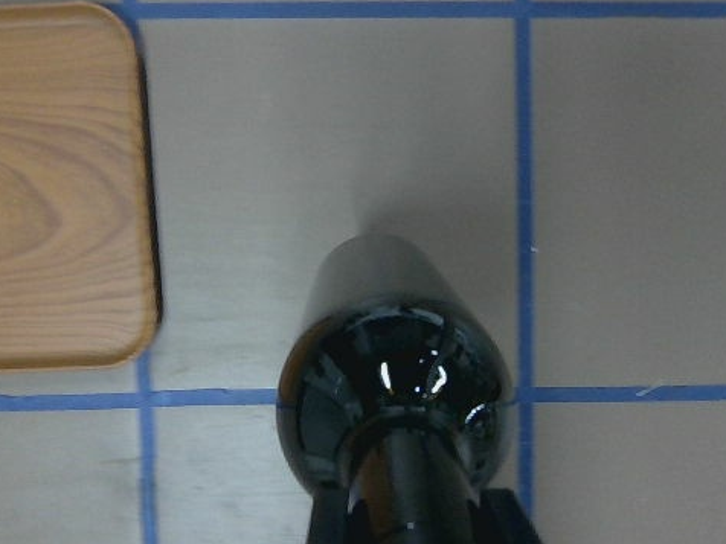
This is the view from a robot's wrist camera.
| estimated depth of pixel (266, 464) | 451 mm |
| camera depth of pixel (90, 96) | 435 mm |
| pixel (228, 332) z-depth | 446 mm |
